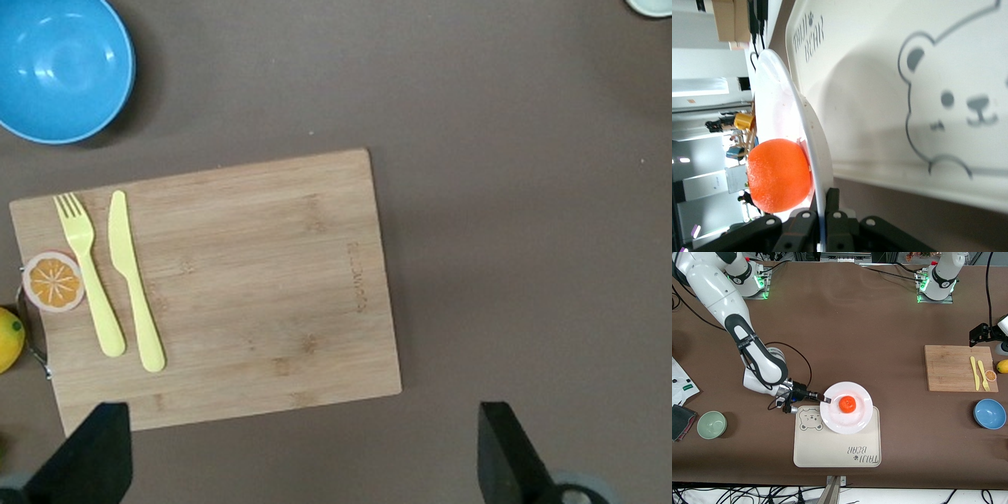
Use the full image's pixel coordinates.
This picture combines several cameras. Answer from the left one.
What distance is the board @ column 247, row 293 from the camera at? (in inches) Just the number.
22

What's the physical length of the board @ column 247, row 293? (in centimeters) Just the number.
34

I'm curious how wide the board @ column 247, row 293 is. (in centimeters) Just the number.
24

